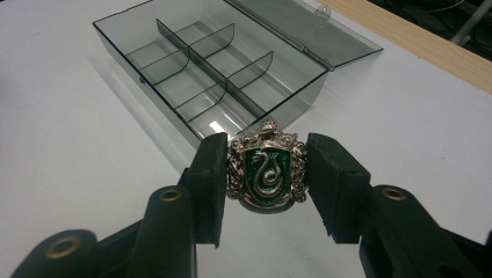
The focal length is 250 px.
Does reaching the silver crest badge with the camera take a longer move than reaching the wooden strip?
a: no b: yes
a
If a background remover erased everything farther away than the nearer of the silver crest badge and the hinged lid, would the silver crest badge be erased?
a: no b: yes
a
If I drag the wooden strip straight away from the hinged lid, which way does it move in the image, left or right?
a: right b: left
a
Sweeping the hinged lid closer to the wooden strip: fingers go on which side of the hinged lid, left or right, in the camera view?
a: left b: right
a
